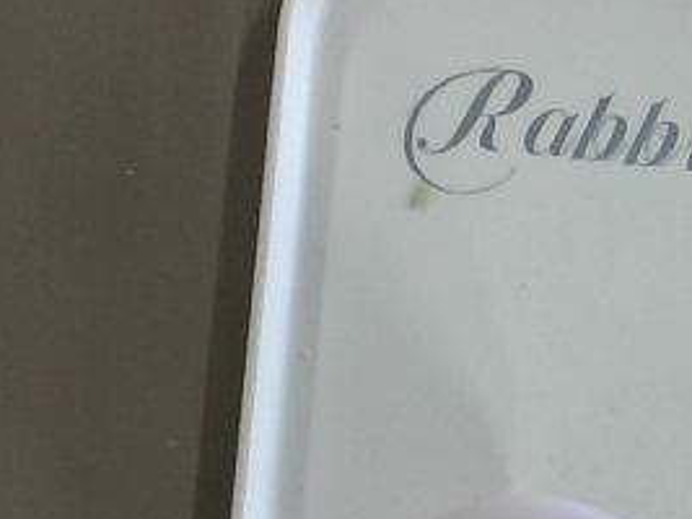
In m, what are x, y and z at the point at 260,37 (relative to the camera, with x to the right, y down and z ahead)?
(-0.018, -0.047, 0.251)

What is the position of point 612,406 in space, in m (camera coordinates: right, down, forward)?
(0.056, 0.031, 0.257)

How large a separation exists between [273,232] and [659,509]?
0.328 ft

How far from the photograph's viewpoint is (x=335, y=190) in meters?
0.25

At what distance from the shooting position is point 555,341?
25.6 centimetres

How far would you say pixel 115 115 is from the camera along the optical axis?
24.6 cm

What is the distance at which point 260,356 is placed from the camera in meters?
0.24

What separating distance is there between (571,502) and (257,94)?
10.7cm

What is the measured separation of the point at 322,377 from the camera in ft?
0.82

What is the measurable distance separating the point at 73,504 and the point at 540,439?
0.10 meters

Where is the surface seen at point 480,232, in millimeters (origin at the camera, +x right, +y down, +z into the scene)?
(28, -6, 255)

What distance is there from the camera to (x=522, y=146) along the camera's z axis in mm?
257

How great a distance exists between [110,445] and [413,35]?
106 mm

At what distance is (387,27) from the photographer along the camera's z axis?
25.4 cm

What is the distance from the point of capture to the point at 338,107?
25.1 centimetres

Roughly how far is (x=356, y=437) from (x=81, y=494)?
0.06 meters

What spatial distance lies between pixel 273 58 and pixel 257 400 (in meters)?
0.07

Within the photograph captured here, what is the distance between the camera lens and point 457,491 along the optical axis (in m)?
0.25
